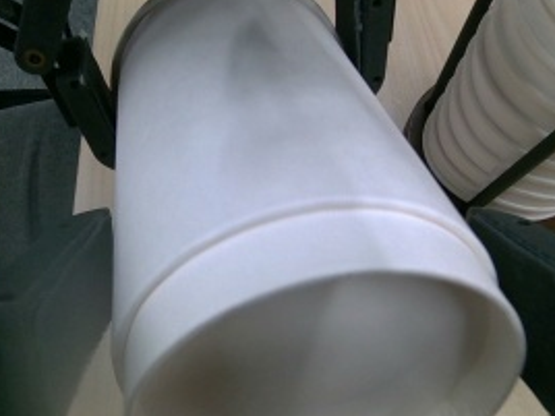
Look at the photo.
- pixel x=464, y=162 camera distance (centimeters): 22.1
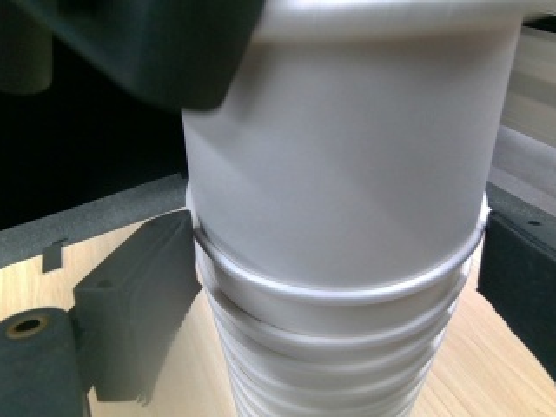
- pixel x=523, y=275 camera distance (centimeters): 7.8
